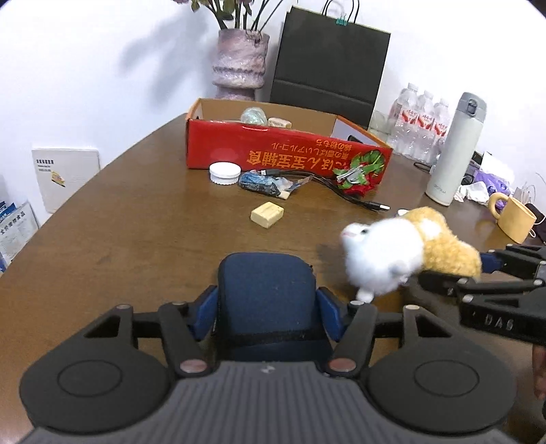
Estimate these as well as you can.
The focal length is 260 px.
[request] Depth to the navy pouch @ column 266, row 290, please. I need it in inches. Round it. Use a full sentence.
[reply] The camera is separated from the navy pouch @ column 266, row 290 by 5 inches.
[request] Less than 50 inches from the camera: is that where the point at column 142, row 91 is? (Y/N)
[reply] Y
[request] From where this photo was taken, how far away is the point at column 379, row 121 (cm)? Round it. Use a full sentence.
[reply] The z-distance from the camera to the point at column 379, row 121 is 62 centimeters.
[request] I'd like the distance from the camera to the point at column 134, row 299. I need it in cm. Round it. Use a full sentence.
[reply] In camera coordinates, the point at column 134, row 299 has a depth of 16 centimeters.
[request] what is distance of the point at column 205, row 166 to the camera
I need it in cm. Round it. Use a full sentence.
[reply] The point at column 205, row 166 is at a depth of 34 centimeters.
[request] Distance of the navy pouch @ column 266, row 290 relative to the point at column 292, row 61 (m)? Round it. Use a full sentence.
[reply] The 3D distance between the point at column 292, row 61 and the navy pouch @ column 266, row 290 comes to 0.55 meters.
